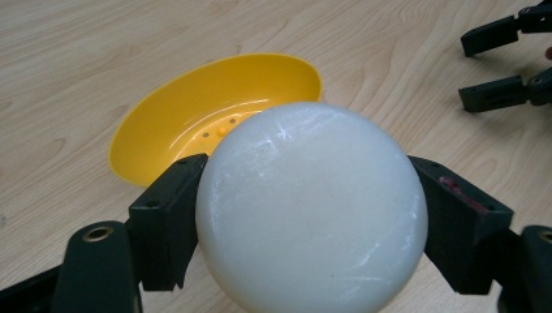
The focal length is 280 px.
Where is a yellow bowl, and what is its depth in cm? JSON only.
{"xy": [215, 106], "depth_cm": 18.9}
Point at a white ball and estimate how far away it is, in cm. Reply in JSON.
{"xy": [310, 204], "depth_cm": 7.1}
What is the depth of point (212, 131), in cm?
18.8
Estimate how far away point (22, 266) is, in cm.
16.3
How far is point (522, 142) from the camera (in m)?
0.222
